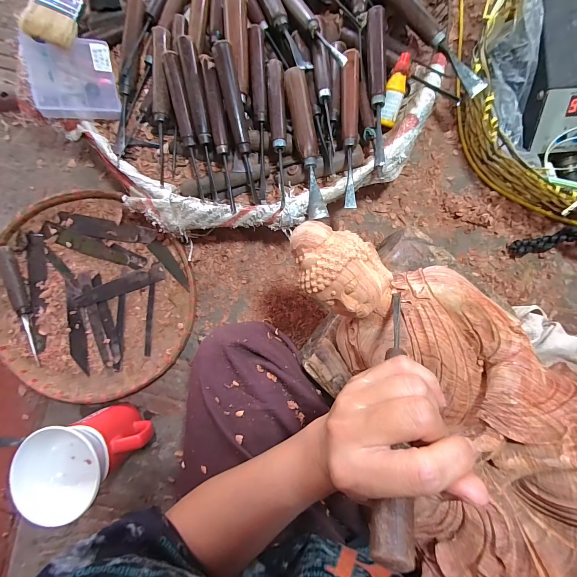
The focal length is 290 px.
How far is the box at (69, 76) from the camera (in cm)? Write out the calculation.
Edge pixels: (26, 76), (114, 76)
True size ≈ 10.5 cm
Apparent size = 114 − 26 = 88 px
Depth = focal length × true size / apparent size = 290 × 10.5 / 88 = 34.6 cm
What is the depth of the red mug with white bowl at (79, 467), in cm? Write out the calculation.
Edge pixels: (127, 403), (22, 518)
True size ≈ 19.7 cm
Apparent size = √((127 − 22)² + (518 − 403)²) = 156 px
Depth = focal length × true size / apparent size = 290 × 19.7 / 156 = 36.6 cm
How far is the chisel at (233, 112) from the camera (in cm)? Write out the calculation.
Edge pixels: (219, 41), (253, 202)
True size ≈ 19.2 cm
Apparent size = √((253 − 219)² + (202 − 41)²) = 165 px
Depth = focal length × true size / apparent size = 290 × 19.2 / 165 = 33.7 cm
